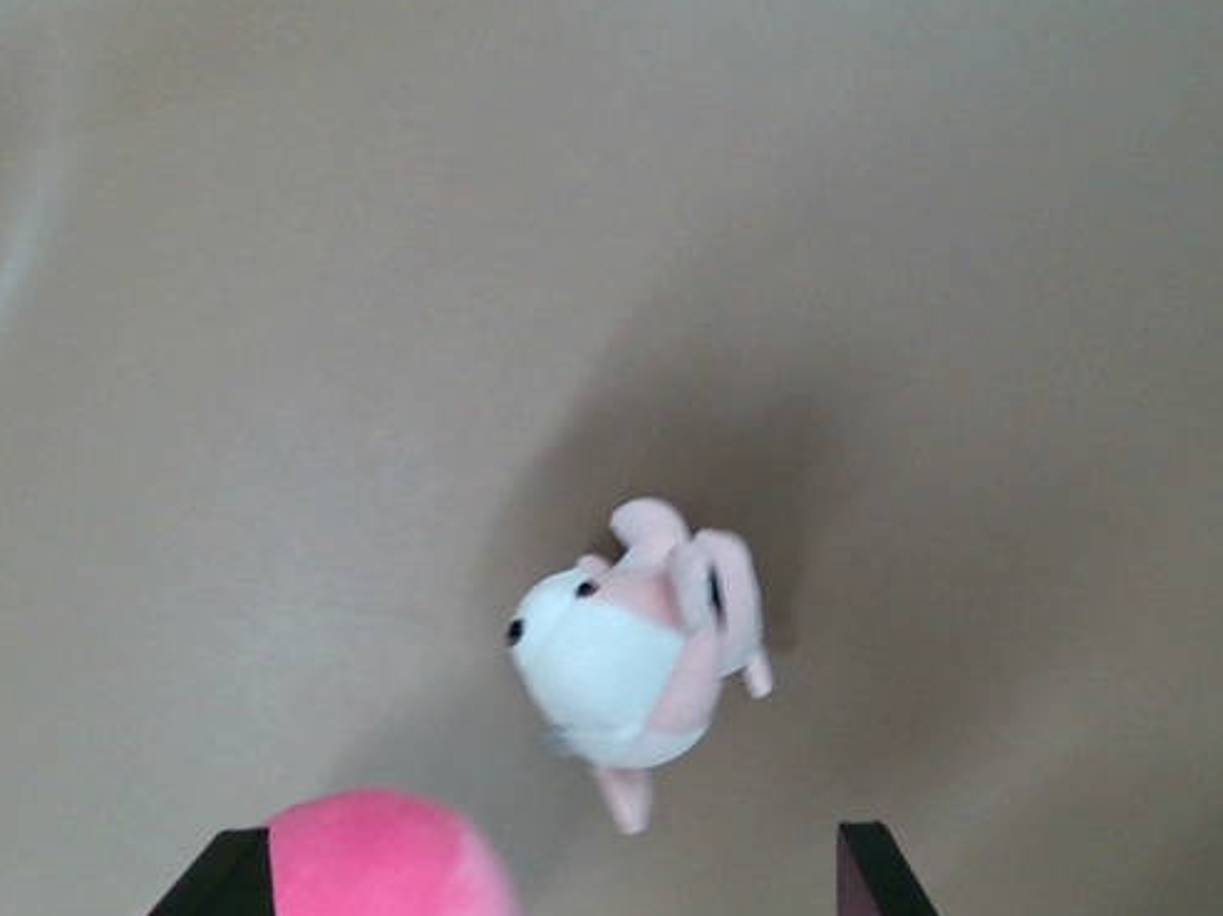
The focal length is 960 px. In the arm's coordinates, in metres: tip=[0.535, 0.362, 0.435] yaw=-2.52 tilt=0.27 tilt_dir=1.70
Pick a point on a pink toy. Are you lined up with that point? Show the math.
Pink toy: at (626, 649)
Spot straight below the gripper: (688, 335)
Offset right in the image ~ -0.021 m
Offset up in the image ~ -0.129 m
Image right, in the arm's axes = (cos(yaw), sin(yaw)) = (cos(-2.52), sin(-2.52)) = (-0.813, -0.582)
Image up, in the arm's axes = (-sin(yaw), cos(yaw)) = (0.582, -0.813)
Move = offset right * image right + offset up * image up = -0.021 * (-0.813, -0.582) + (-0.129) * (0.582, -0.813) = (-0.058, 0.117) m
Target = tip + move = (0.535, 0.362) + (-0.058, 0.117) = (0.477, 0.479) m
Length of the move = sqrt((-0.058)**2 + 0.117**2) = 0.131 m
Lined up (within 0.02 m)? 0.131 >= 0.02, so no
